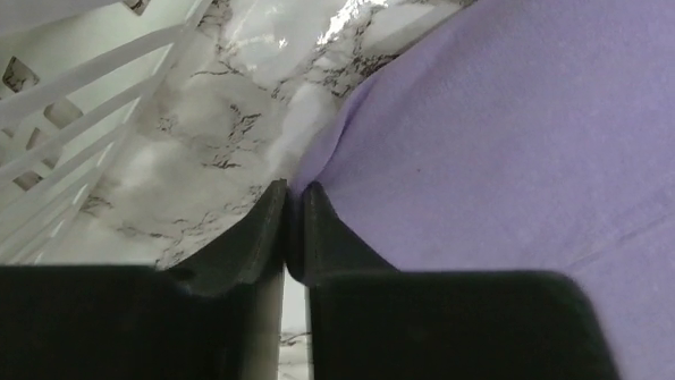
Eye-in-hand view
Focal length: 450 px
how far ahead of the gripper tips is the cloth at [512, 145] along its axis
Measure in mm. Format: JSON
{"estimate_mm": 14}
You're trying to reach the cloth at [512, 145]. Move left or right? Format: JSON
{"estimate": "right"}
